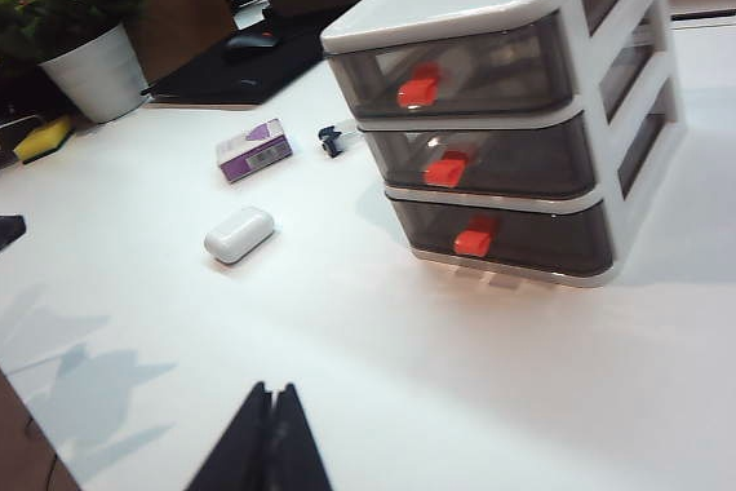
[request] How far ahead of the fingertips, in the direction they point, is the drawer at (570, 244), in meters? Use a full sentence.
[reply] Moving straight along its axis, the tool tip reaches the level of the drawer at (570, 244) after 0.182 m.
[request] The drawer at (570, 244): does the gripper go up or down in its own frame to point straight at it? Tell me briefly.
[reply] It's down.
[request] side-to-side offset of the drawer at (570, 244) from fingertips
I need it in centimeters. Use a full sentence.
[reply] The TCP must translate sideways to align with the drawer at (570, 244), by 12.8 cm right.
